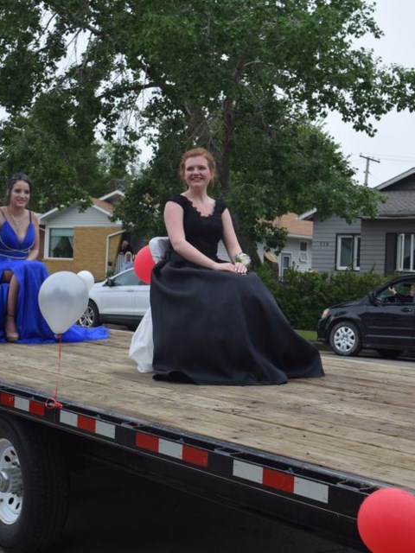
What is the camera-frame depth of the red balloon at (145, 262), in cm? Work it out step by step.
Edge pixels: (148, 245), (139, 280)
Actual span across the line of sight ≈ 30.8 cm
Apparent span = √((148 − 139)² + (280 − 245)²) = 36 px
Focal length ≈ 830 px
Depth = focal length × actual span / apparent span = 830 × 30.8 / 36 = 710.1 cm
